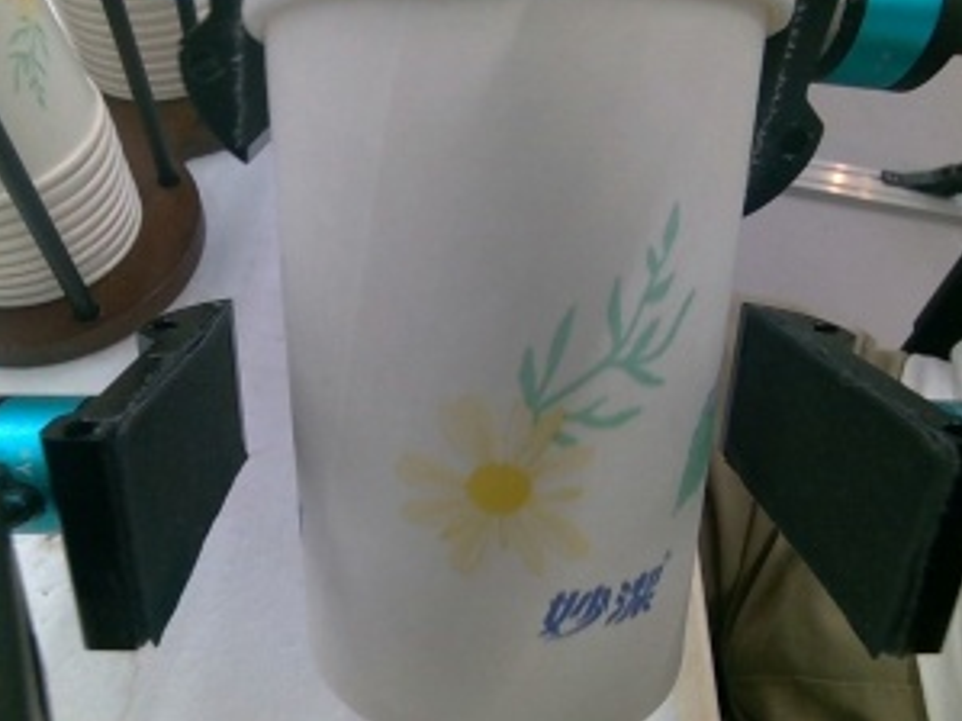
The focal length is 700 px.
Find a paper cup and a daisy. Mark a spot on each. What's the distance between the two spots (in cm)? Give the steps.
Paper cup: pixel (513, 88), depth ≈ 5.6 cm
Daisy: pixel (493, 500), depth ≈ 6.4 cm
Offset across the image ≈ 3.5 cm
Depth offset = 6.4 - 5.6 = 0.8 cm
Straight-line distance = √(offset across the image² + depth offset²) = √(3.5² + 0.8²) = 3.6 cm
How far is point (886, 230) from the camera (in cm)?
104.6
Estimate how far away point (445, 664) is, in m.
0.071
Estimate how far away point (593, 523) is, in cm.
6.6
